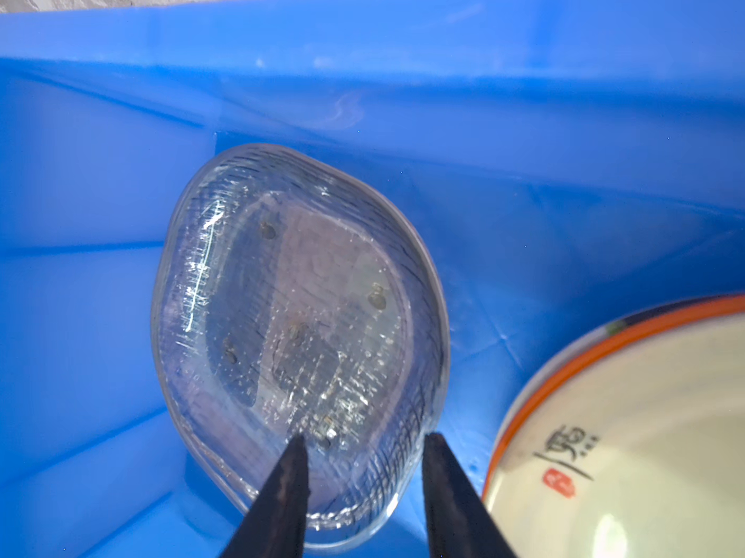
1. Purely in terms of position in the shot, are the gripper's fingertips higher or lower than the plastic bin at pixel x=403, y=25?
Lower.
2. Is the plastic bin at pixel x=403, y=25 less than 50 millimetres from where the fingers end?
No.
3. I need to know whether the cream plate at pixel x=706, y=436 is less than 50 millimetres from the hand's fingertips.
No.
